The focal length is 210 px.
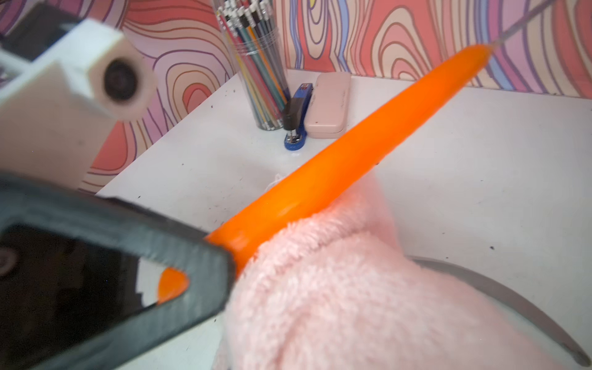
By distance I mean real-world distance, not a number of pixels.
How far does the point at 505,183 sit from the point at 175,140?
0.568 metres

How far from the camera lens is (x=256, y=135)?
1.359 feet

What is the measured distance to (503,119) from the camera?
0.307 m

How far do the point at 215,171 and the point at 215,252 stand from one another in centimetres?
33.4

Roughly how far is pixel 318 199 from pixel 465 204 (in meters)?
0.268

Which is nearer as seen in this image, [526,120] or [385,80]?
[526,120]

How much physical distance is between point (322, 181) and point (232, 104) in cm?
49.1

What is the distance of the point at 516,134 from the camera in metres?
0.288

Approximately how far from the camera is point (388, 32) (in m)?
0.411

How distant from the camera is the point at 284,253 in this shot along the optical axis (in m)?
0.064

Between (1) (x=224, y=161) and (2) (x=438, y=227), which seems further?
(1) (x=224, y=161)

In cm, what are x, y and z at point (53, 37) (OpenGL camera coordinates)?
(-9.7, 5.8, -8.6)

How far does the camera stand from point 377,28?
0.417 meters

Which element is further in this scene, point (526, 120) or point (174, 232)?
point (526, 120)

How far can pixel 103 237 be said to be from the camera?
6.2 cm

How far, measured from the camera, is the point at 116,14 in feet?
1.372

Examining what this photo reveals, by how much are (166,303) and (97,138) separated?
9.7 centimetres

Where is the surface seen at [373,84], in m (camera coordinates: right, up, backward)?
(0.182, 0.194, -0.429)

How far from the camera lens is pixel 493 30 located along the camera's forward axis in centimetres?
33.2

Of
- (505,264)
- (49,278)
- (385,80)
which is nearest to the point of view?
(49,278)

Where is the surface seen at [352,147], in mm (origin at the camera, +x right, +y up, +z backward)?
(25, 13, -76)

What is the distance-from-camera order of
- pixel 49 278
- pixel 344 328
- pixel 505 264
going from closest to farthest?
pixel 344 328 → pixel 49 278 → pixel 505 264

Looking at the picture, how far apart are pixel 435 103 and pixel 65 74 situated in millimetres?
149
